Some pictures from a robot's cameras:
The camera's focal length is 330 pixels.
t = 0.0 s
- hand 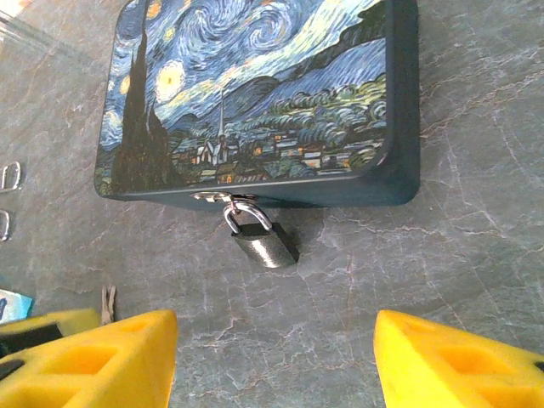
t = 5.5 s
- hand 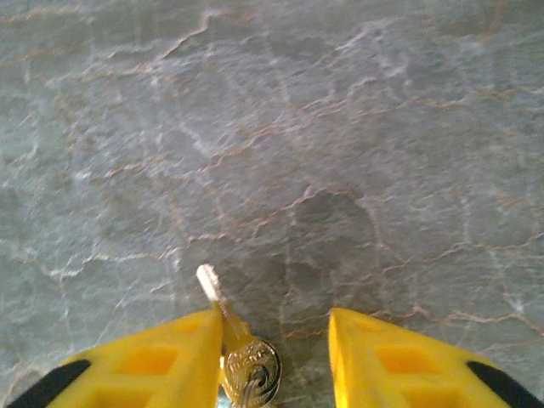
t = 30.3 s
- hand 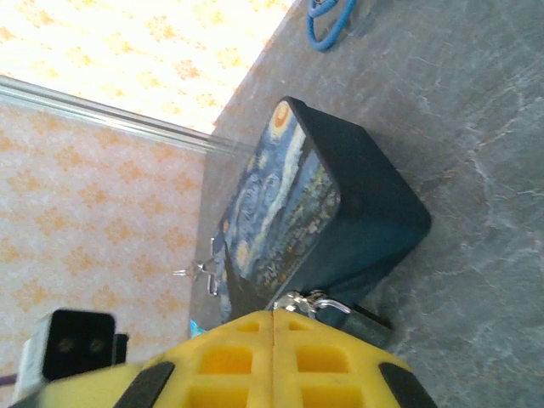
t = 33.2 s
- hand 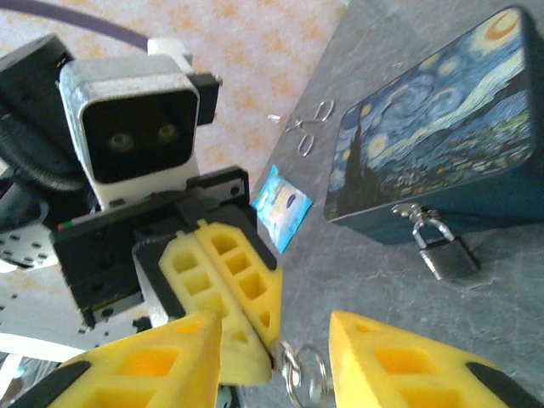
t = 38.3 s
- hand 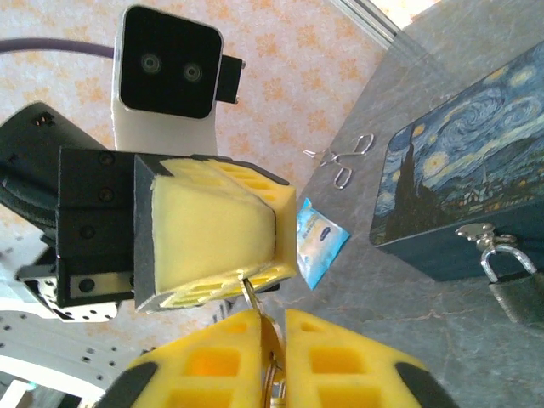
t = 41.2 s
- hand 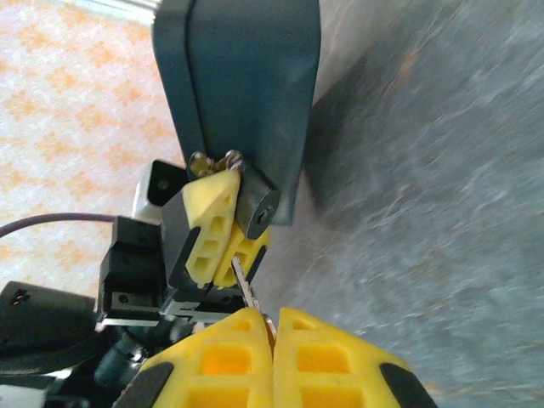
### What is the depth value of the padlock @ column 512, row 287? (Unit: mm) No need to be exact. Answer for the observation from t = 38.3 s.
205

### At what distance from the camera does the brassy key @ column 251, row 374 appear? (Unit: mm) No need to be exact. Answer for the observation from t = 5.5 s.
93

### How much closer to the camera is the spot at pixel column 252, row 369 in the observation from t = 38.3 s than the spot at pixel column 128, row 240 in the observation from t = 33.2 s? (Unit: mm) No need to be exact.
87

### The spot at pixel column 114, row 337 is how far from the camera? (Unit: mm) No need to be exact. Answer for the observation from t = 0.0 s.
74

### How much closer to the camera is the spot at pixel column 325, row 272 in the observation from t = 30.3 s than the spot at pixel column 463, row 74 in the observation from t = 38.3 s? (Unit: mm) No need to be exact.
213

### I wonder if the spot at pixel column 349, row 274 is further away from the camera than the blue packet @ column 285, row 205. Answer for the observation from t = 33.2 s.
No.

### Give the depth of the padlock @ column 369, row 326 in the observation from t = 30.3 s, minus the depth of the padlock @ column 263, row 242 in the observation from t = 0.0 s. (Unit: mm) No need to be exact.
29

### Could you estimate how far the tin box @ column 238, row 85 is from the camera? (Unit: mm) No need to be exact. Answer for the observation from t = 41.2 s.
167

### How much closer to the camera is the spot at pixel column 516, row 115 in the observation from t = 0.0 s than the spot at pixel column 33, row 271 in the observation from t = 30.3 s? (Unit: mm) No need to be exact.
466

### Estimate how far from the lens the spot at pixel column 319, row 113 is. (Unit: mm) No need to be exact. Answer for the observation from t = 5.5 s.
93

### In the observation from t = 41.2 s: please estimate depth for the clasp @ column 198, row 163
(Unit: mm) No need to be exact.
203

